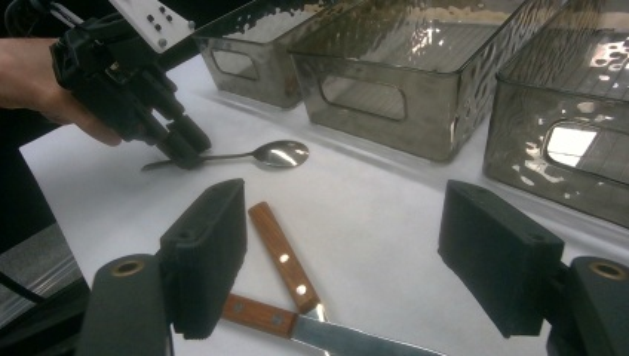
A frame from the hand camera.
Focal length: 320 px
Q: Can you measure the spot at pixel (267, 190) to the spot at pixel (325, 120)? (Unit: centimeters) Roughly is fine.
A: 9 centimeters
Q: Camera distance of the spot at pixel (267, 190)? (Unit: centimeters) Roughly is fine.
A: 27 centimeters
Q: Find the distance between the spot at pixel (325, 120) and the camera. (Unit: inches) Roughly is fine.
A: 12 inches
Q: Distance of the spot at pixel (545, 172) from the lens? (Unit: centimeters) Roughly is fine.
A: 19 centimeters
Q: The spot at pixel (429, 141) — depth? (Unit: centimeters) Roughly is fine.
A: 24 centimeters
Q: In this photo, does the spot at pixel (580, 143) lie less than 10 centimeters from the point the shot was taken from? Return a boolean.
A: false
